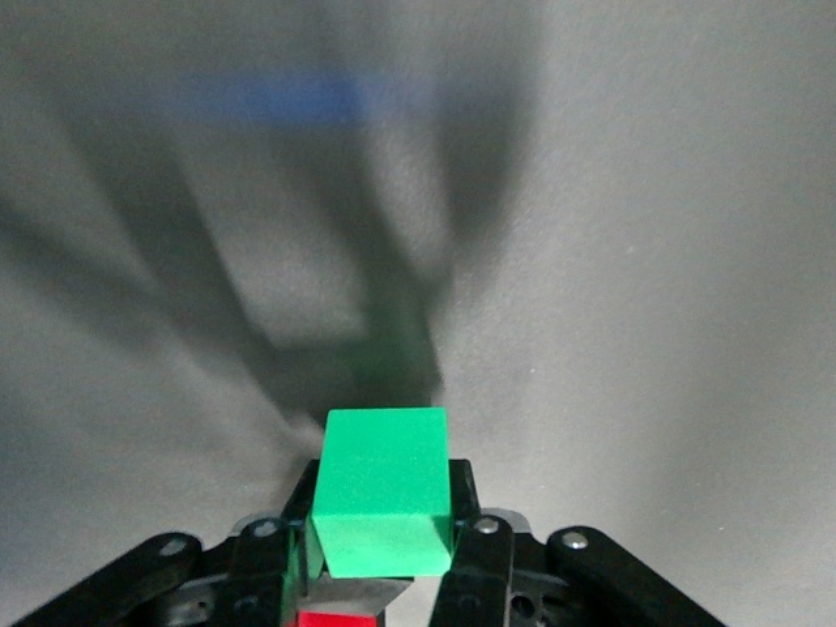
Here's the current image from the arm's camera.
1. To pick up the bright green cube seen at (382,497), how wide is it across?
It's about 1.4 in across.
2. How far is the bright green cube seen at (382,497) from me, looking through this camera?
The bright green cube seen at (382,497) sits about 5.0 in away.
